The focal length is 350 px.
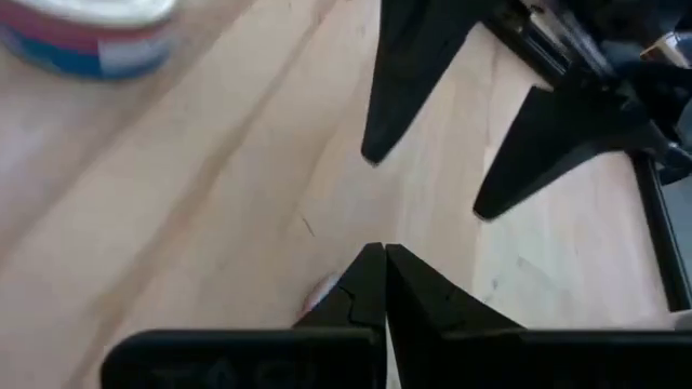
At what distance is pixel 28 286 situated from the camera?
0.128 meters

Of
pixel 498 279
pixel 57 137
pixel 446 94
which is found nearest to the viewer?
pixel 57 137

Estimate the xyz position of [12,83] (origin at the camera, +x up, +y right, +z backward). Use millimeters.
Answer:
(49, -145, -149)

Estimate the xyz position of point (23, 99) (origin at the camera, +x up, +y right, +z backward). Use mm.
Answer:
(42, -140, -149)

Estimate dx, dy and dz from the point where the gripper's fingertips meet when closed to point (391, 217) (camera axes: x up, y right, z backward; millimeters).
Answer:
(5, 18, -122)

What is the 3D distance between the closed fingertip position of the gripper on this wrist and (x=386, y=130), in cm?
4.5

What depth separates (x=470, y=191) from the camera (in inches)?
11.19

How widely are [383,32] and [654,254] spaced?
0.483m

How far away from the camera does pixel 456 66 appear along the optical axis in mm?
351

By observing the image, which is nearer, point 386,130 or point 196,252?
point 386,130

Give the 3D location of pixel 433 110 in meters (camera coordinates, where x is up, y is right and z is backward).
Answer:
(0.074, 0.072, -0.300)

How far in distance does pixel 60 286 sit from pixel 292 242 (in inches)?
3.86

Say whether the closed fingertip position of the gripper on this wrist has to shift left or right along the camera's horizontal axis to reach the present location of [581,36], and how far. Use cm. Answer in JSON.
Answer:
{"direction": "right", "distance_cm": 8.2}

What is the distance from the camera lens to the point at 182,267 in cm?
15.6

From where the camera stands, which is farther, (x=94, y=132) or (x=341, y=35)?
(x=341, y=35)

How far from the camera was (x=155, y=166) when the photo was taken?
6.55 inches

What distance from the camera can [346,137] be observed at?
23.7cm

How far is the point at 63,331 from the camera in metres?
0.128

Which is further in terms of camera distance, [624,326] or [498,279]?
[624,326]

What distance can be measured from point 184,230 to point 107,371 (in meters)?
0.137

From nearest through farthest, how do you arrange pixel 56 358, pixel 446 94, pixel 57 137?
1. pixel 56 358
2. pixel 57 137
3. pixel 446 94

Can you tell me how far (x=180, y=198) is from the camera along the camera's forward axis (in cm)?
16.7

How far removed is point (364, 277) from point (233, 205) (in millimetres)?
118

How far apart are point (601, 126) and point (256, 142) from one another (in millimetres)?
169

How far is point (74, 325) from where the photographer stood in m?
0.130

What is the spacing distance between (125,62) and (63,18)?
30 mm

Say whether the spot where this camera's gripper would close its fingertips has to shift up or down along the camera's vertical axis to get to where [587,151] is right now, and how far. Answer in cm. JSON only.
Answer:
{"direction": "up", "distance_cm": 3.8}
